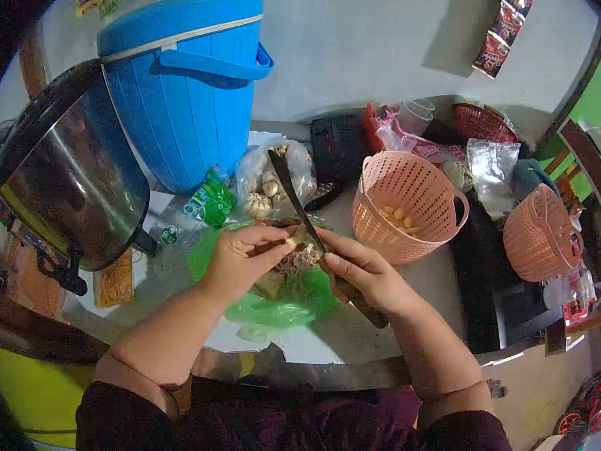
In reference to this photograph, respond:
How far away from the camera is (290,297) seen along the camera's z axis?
1.105 feet

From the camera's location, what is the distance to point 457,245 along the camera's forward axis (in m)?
0.38

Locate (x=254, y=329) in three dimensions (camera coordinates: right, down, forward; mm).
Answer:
(-72, 155, 318)

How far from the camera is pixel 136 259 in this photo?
0.34 m

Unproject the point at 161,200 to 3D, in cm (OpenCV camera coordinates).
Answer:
(-29.1, -5.6, 41.7)

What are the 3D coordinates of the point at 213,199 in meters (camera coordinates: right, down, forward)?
(-0.156, -0.047, 0.392)

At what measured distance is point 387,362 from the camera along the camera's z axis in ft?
0.94

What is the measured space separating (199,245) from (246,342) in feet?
0.57

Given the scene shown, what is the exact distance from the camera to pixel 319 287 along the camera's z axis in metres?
0.34

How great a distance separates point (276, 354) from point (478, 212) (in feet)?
1.49

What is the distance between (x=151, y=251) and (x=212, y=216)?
13.2cm

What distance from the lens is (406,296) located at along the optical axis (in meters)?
0.23

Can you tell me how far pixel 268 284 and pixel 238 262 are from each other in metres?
0.10

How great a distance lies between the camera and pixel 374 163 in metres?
0.38

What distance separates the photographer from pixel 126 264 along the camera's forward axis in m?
0.32

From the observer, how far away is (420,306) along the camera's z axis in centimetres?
23.6
